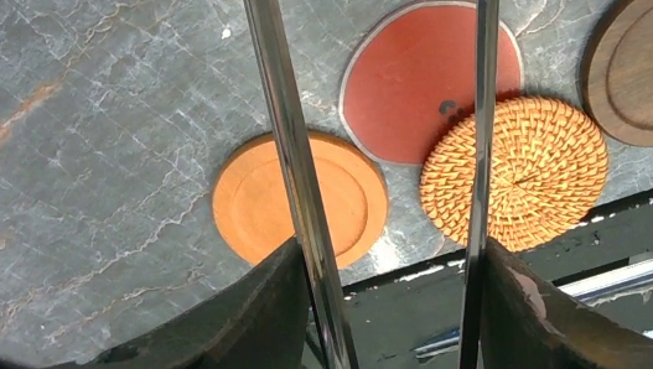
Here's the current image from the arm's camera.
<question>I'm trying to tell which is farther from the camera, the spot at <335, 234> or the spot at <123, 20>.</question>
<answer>The spot at <335, 234>.</answer>
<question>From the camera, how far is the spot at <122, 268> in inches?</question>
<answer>12.3 inches.</answer>
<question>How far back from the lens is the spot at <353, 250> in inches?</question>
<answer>11.6 inches.</answer>
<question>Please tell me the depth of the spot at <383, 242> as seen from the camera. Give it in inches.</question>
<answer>11.9 inches.</answer>
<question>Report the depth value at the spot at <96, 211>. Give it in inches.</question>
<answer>11.4 inches.</answer>
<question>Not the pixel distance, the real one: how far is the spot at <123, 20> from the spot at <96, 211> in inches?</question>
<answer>4.1 inches.</answer>
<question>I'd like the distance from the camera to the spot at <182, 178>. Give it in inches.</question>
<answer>11.0 inches.</answer>
